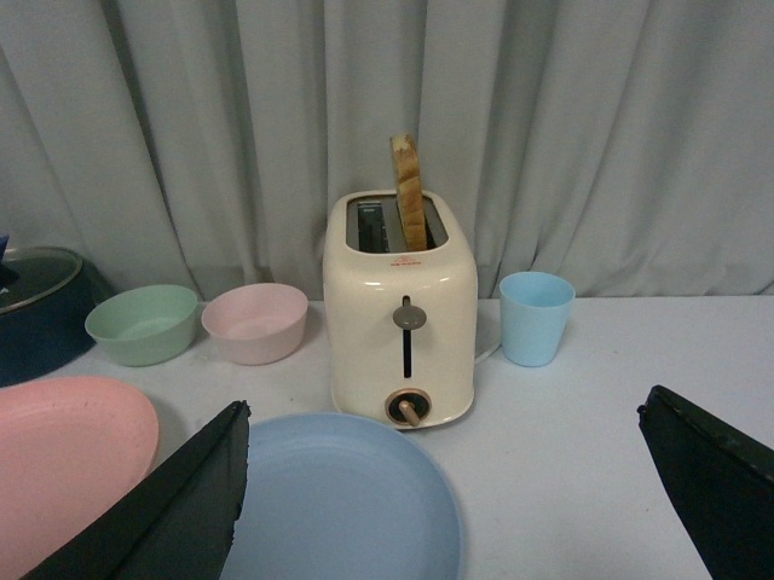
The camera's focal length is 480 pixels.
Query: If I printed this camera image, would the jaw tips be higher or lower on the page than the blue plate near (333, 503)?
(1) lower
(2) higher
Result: 2
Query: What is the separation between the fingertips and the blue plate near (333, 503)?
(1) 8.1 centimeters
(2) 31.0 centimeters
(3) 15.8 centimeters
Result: 2
